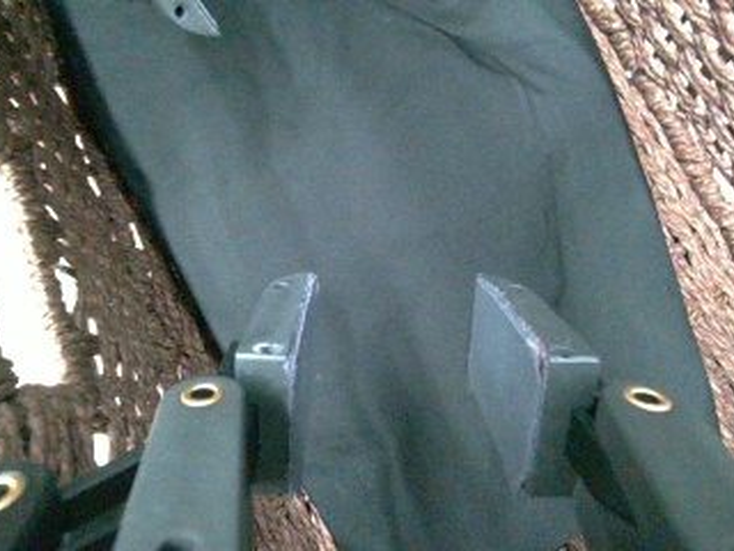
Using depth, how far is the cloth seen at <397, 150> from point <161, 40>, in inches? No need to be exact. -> It's about 4 in.
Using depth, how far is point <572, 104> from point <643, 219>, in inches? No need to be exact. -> It's about 2 in.
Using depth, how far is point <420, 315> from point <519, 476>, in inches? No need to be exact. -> It's about 3 in.
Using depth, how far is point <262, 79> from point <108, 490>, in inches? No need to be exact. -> It's about 6 in.
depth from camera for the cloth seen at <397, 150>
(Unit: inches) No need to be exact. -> I'd say 7 in.
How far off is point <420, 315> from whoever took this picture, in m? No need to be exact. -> Maybe 0.15 m.
